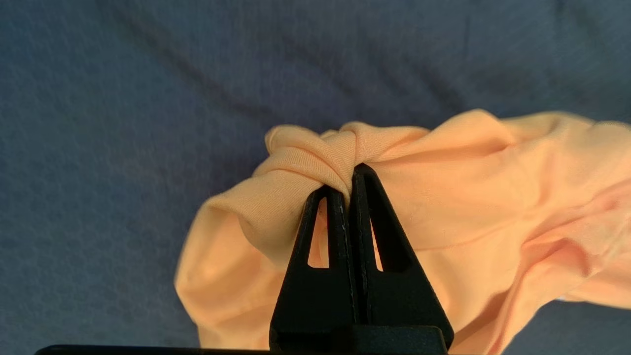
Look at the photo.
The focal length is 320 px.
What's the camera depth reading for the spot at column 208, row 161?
About 16.8 cm from the camera.
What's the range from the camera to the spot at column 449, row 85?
Roughly 18.8 cm from the viewpoint.
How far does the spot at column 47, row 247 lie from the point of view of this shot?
It's about 15.6 cm away.
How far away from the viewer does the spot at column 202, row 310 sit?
Close to 13.6 cm.
